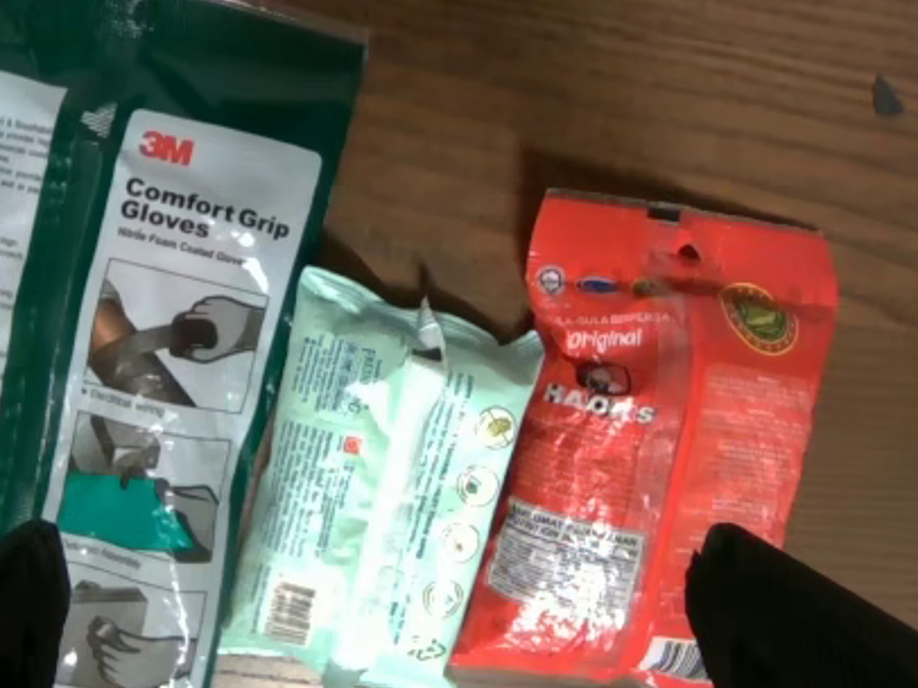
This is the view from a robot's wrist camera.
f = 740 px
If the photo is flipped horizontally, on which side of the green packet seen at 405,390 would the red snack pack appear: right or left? left
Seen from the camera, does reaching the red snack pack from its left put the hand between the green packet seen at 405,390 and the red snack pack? yes
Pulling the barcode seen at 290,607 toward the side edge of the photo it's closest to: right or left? left
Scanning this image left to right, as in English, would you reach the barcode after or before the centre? before
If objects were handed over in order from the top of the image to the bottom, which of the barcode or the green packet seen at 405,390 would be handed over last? the barcode
